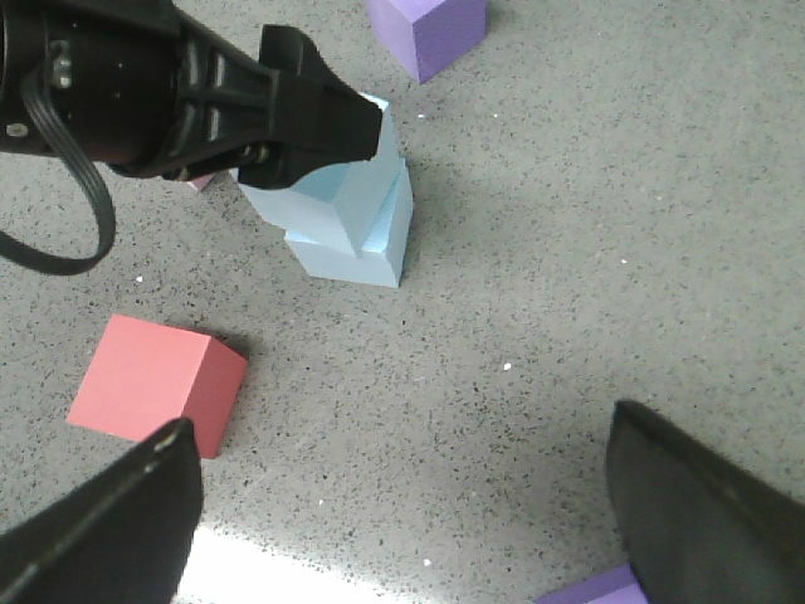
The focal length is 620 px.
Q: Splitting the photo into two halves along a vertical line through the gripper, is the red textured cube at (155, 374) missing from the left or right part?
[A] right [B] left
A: [A]
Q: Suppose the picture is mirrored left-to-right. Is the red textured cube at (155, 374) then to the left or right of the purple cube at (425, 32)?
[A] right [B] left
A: [A]
